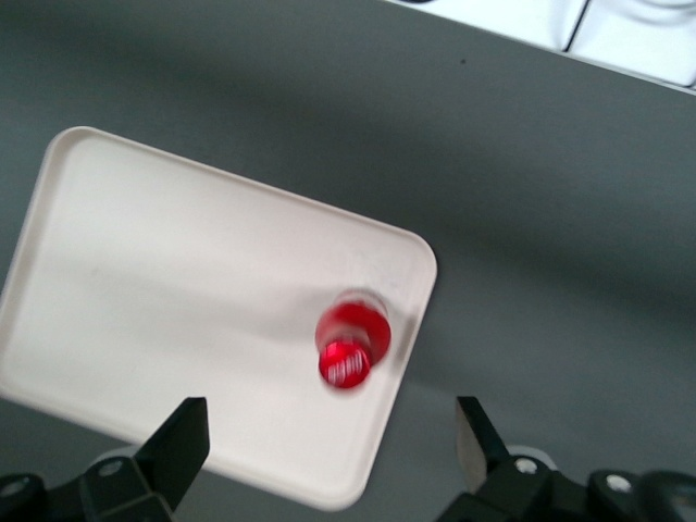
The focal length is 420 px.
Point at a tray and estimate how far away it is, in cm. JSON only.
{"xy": [172, 277], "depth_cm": 39.5}
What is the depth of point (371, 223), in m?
0.389
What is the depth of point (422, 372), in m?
0.390
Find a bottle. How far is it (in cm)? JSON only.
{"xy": [353, 332], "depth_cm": 25.3}
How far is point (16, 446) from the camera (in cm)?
40.2
